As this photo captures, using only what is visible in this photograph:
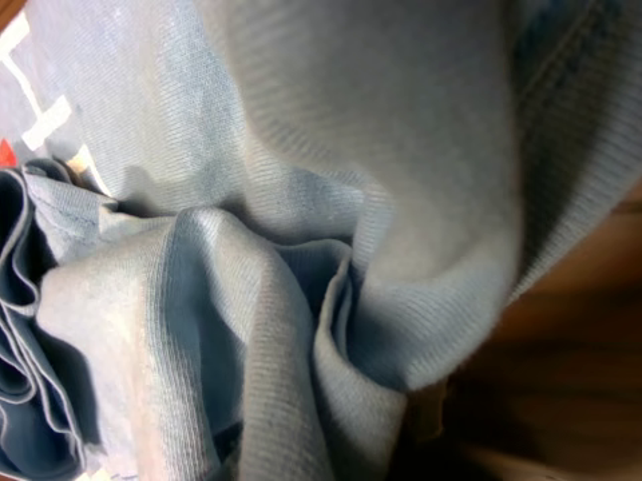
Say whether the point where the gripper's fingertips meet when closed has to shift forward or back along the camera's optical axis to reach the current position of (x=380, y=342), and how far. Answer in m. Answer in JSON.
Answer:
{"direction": "back", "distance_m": 0.023}

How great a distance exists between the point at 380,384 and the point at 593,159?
0.05 meters

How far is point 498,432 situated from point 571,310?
0.102 ft

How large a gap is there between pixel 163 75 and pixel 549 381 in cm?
10.3

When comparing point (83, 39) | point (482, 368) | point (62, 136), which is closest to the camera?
point (482, 368)

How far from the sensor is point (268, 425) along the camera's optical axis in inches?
2.63

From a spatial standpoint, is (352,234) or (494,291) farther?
(352,234)

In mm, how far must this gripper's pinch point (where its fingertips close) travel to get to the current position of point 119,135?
89

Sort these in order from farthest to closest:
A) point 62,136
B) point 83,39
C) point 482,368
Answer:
point 62,136
point 83,39
point 482,368

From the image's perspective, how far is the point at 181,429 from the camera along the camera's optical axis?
8.9 centimetres

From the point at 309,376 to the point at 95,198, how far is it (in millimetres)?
95

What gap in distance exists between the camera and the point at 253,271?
8.7 cm

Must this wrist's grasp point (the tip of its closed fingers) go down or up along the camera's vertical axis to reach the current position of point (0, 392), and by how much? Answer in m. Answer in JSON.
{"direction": "down", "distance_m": 0.020}

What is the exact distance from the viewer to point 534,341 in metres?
0.08

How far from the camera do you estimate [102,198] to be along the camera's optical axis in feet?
0.43

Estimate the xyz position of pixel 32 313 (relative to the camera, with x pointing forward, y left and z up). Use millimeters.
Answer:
(145, 96, -24)

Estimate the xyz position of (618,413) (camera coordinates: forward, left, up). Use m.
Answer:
(0.073, -0.051, -0.030)

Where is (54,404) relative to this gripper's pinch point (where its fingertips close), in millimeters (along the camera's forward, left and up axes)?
(65, 99, -26)

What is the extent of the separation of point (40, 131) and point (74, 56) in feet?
0.12

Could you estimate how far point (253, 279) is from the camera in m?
0.09

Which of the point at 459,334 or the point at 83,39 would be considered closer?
the point at 459,334

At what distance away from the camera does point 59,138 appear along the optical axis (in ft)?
0.45

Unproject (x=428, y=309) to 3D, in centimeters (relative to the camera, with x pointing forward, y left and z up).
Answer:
(6.9, -1.7, -1.1)

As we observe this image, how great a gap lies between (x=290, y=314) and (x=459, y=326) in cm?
3.0

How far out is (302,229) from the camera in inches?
3.65

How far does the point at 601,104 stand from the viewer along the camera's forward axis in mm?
59

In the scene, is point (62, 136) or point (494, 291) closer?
point (494, 291)
